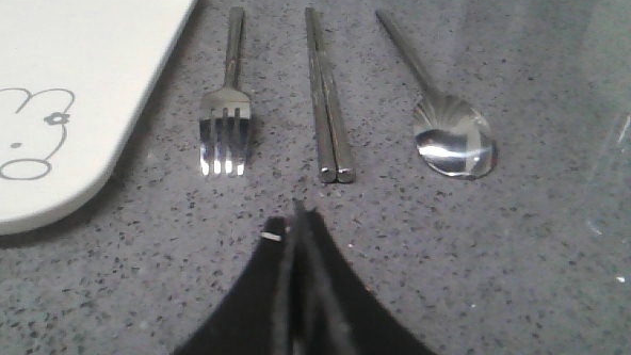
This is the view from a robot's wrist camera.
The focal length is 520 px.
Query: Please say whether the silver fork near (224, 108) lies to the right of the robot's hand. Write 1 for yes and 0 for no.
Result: 0
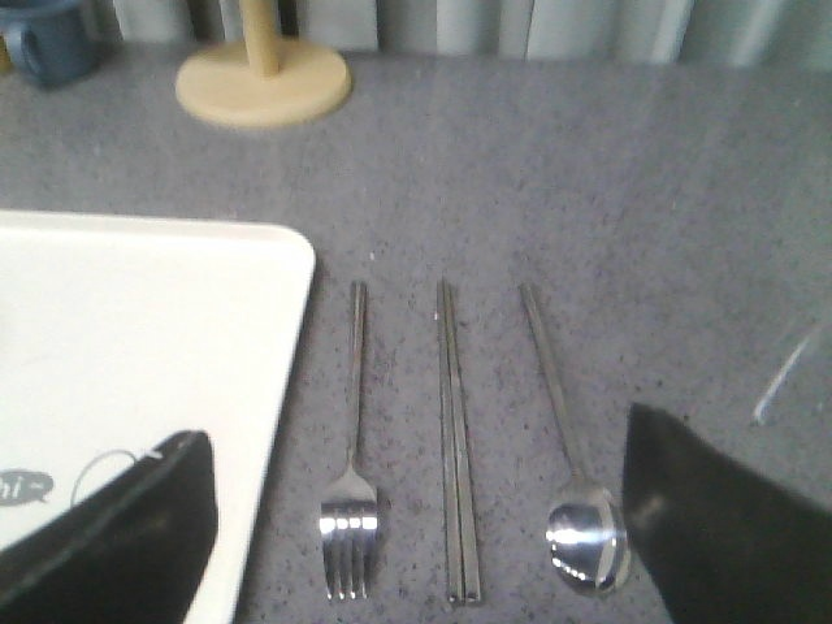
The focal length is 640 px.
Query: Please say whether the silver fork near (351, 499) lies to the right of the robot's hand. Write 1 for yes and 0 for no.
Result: 0
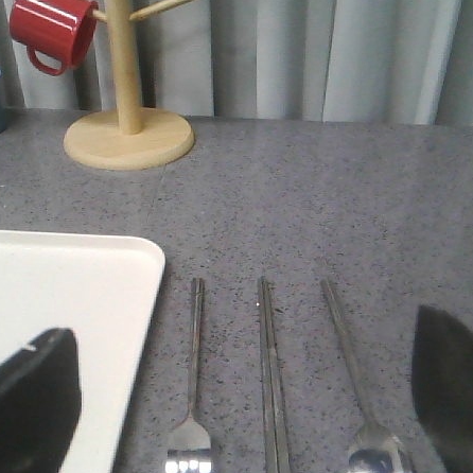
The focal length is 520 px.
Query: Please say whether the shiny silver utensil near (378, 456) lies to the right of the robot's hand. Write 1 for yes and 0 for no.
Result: 1
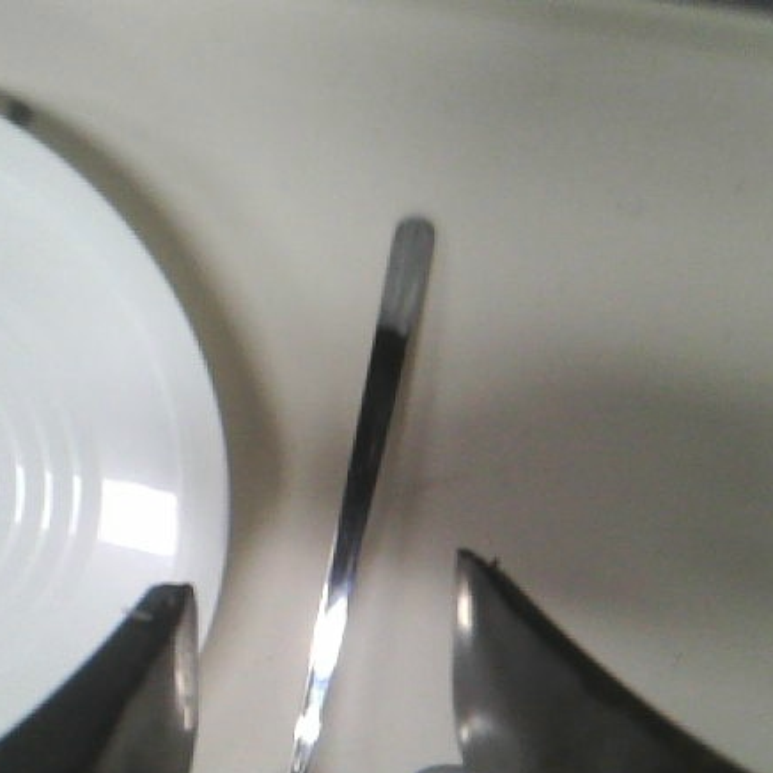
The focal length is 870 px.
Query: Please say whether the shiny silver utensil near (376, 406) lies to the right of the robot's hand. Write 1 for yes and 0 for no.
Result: 1
